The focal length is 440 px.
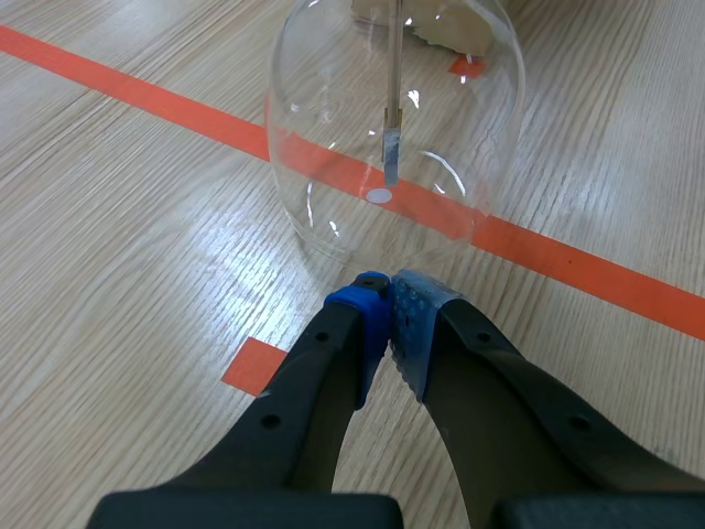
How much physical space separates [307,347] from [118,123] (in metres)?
0.198

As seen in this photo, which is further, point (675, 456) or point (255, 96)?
point (255, 96)

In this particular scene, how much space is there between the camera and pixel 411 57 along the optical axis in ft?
0.852

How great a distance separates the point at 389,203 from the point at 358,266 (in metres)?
0.037

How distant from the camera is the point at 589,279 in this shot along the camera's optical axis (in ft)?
0.586

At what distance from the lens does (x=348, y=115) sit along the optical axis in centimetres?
22.7

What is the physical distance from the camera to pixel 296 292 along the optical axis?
178mm

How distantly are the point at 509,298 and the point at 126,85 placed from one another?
0.786 ft

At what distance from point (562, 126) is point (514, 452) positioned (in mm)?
195

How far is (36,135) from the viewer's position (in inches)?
8.96

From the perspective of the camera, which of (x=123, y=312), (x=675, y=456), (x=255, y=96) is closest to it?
(x=675, y=456)

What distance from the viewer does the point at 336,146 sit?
0.217 m

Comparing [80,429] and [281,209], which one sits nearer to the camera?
[80,429]

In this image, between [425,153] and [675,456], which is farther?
[425,153]

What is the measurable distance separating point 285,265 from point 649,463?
0.471ft

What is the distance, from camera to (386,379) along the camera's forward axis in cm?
15.9

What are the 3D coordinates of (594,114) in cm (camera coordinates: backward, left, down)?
(-23.0, -12.8, -8.6)

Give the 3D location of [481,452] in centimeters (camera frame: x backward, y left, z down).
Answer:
(-10.1, -3.0, 4.2)

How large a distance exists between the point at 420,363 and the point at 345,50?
0.679 feet

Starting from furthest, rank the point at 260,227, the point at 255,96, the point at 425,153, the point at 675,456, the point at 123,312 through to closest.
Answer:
the point at 255,96 → the point at 425,153 → the point at 260,227 → the point at 123,312 → the point at 675,456

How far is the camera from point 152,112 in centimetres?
23.5

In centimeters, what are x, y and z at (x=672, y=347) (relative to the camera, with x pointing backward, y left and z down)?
(-16.3, -12.0, 2.8)

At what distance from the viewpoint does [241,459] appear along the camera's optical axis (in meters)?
0.070
